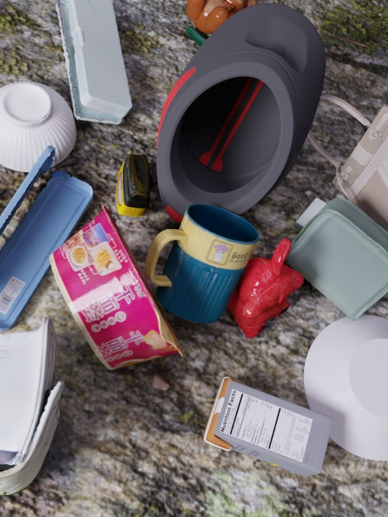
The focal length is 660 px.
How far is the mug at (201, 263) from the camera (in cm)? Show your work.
Opposite edges: (224, 209), (171, 313)
Physical size ~ 12.5 cm
Size in pixels = sqrt((224 - 171)**2 + (313 - 209)**2) = 117 px
Depth = focal length * physical size / size in pixels = 660 * 12.5 / 117 = 70.5 cm
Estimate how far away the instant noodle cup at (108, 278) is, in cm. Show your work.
Opposite edges: (102, 206), (181, 355)
Physical size ~ 17.6 cm
Size in pixels = sqrt((181 - 102)**2 + (355 - 206)**2) = 169 px
Depth = focal length * physical size / size in pixels = 660 * 17.6 / 169 = 68.7 cm
